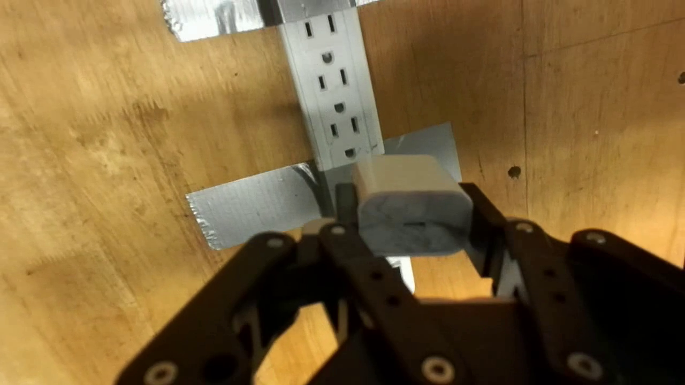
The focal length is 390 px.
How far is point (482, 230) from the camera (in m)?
0.140
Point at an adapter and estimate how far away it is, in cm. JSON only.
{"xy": [412, 198], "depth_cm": 14.6}
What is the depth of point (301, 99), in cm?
22.9
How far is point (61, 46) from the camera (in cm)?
22.8
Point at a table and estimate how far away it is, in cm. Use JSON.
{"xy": [160, 106], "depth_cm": 24.6}
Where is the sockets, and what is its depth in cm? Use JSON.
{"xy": [340, 108], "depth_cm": 23.8}
